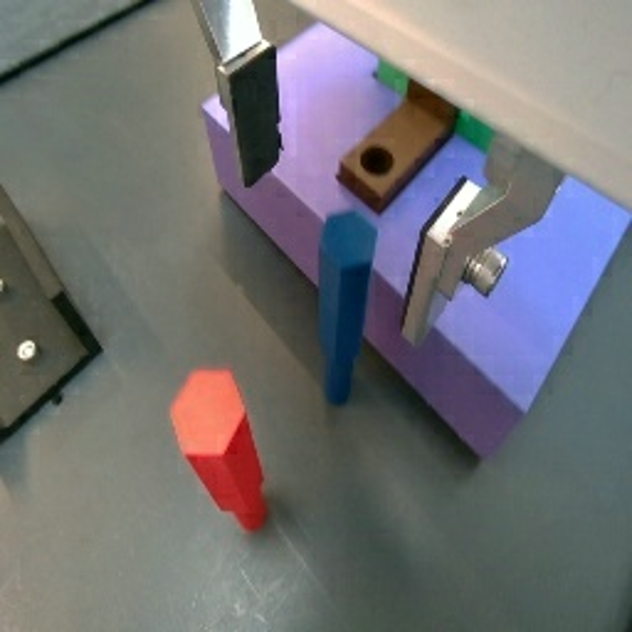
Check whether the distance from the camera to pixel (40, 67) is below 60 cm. yes
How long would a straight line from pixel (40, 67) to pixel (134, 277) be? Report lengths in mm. Just about 239 mm.
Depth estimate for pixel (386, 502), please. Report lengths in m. Somewhere near 0.199 m.
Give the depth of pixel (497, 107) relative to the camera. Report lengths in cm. Maybe 6.4 cm.
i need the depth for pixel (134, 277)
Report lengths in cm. 26.2 cm, roughly.
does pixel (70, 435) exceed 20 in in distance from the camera no
